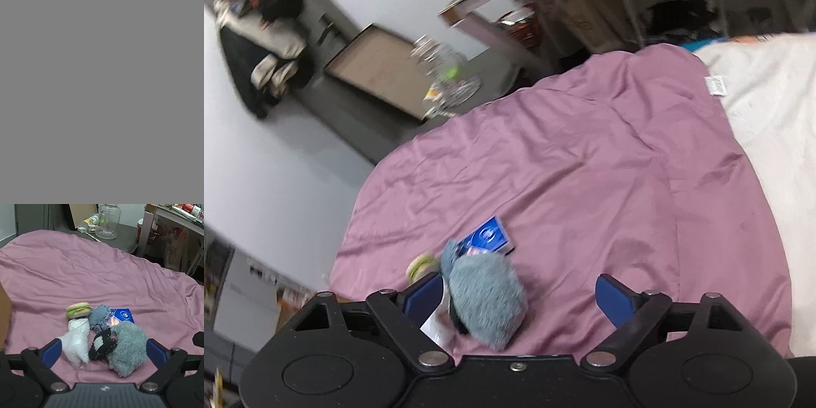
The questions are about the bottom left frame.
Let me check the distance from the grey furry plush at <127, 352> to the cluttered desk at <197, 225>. The distance is about 0.506 m.
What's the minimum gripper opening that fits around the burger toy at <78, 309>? Around 0.029 m, I'd say.
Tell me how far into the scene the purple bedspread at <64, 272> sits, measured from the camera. Maybe 0.462 m.
